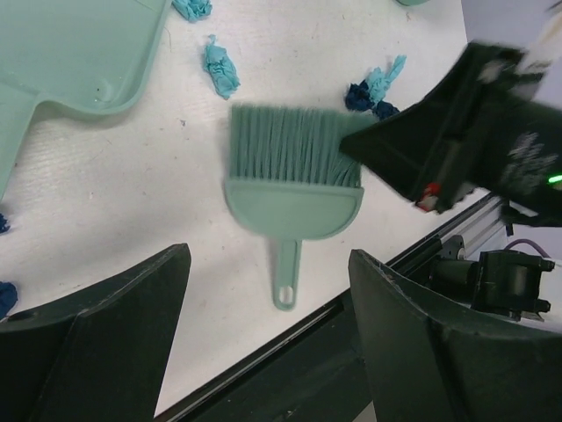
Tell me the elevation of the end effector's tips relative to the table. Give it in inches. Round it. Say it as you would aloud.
six inches
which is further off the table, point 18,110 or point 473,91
point 473,91
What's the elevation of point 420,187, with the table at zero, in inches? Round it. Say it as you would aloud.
six inches
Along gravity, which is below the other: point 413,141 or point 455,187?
point 413,141
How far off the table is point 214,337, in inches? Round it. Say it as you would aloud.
zero inches
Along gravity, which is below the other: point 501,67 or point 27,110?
point 27,110
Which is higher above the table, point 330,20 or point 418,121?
point 418,121
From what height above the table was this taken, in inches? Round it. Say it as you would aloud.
eleven inches
